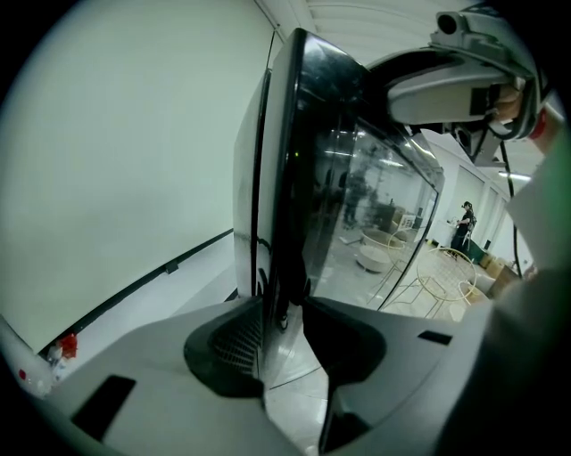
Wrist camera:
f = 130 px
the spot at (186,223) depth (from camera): 0.682 m
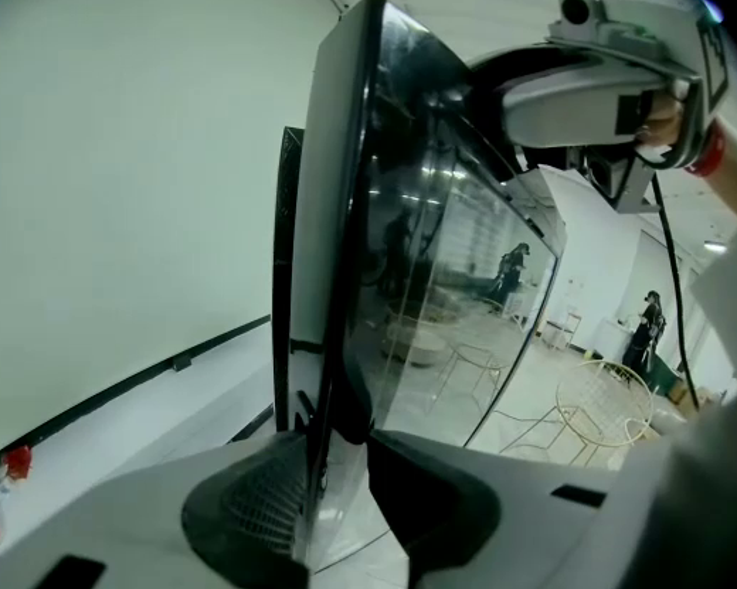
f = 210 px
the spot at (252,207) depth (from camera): 0.845 m
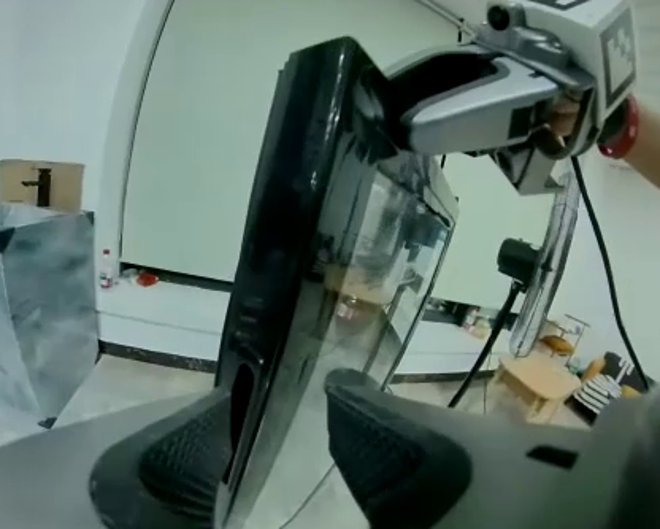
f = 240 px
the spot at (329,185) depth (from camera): 0.089 m
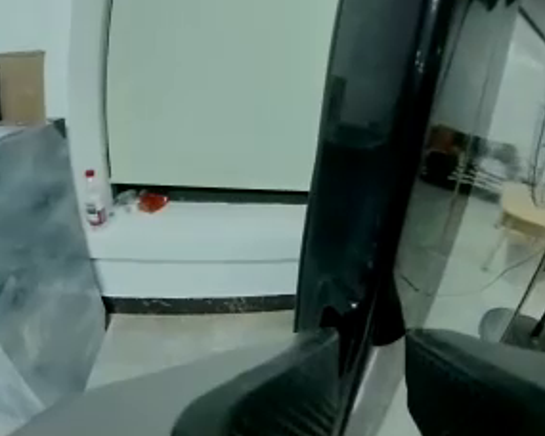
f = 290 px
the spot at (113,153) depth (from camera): 1.158 m
